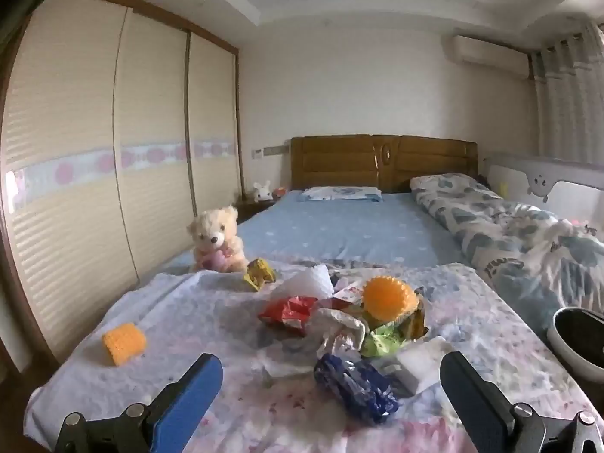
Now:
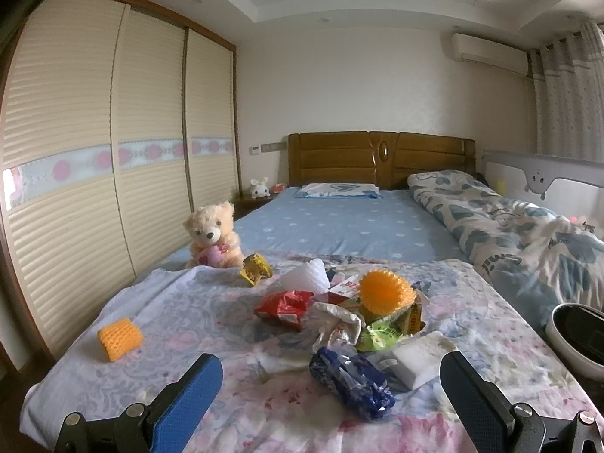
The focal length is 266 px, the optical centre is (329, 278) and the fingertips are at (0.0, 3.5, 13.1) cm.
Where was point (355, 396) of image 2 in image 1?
[359, 401]
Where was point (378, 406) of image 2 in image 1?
[382, 411]
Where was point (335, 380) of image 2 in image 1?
[339, 385]
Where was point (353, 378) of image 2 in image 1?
[357, 384]
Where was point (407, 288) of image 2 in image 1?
[410, 294]
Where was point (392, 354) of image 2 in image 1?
[395, 360]
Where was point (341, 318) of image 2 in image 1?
[345, 324]
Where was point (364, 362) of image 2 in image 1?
[368, 368]
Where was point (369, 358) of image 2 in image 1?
[373, 363]
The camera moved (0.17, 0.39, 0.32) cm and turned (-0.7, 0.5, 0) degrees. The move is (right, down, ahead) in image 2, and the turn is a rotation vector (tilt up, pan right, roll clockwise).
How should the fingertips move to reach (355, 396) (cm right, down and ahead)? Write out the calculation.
Same point in image 1: (359, 401)
Lens distortion: small
Without the rotation = (359, 401) rotated by (0.7, -0.5, 0) degrees = (356, 397)
Disparity in x = 356 - 355 = 1 px, too small to triangulate
Estimated depth: about 24.1 cm
Right of the camera: about 2.6 cm
Down from the camera: about 11.5 cm
Offset = (right, down, depth) - fingertips = (2.6, 11.5, 24.1) - (0.0, 3.5, 13.1) = (2.6, 8.0, 11.0) cm
Between the fingers? no
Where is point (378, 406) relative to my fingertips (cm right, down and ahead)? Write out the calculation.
Same point in image 1: (382, 411)
Lens distortion: too large to triangulate
Estimated depth: about 23.3 cm
Right of the camera: about 4.8 cm
Down from the camera: about 12.4 cm
Offset = (right, down, depth) - fingertips = (4.8, 12.4, 23.3) - (0.0, 3.5, 13.1) = (4.8, 8.9, 10.2) cm
Between the fingers? no
